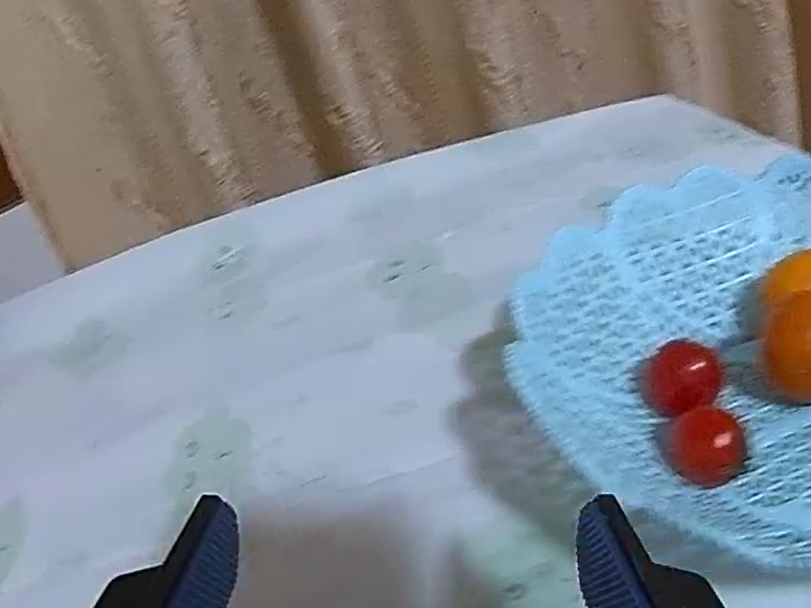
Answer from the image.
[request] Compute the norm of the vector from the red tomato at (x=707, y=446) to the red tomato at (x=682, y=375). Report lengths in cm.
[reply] 3.3 cm
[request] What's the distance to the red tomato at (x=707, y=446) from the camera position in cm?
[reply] 19.6 cm
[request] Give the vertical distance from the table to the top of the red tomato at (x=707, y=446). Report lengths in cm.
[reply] 2.4 cm
